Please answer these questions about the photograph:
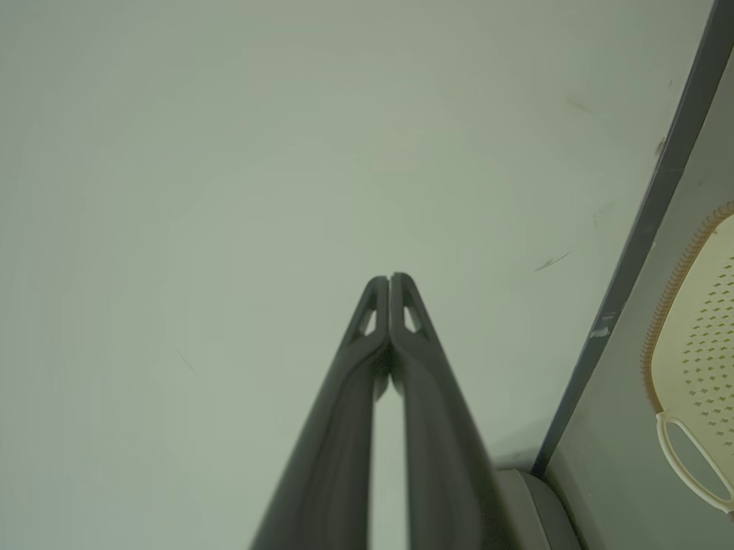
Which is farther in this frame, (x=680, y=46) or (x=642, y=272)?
(x=642, y=272)

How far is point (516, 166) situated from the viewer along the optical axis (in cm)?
49.1

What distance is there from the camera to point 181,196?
44.5 cm

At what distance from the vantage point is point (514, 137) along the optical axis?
18.26 inches

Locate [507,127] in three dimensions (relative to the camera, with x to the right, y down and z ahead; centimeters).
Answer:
(17.1, -18.1, 45.4)

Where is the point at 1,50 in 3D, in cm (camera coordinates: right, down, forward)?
(-34.1, -21.0, 33.0)

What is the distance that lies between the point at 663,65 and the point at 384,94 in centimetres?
33.5

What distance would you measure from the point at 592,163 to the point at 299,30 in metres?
0.406

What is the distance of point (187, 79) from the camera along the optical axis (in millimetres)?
370

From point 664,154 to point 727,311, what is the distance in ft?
0.710

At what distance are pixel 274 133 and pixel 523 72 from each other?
286 mm

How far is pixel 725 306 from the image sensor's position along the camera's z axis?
40.5cm

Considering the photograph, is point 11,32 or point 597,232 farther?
point 597,232

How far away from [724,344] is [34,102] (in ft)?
2.575

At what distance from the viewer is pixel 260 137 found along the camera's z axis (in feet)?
1.372

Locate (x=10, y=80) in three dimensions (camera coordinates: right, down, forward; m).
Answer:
(-0.342, -0.187, 0.344)

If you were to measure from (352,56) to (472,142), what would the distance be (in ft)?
0.577

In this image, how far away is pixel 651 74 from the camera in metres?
0.431

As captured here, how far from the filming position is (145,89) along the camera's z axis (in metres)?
0.368

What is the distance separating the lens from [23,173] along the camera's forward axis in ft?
1.299

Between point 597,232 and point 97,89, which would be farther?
point 597,232
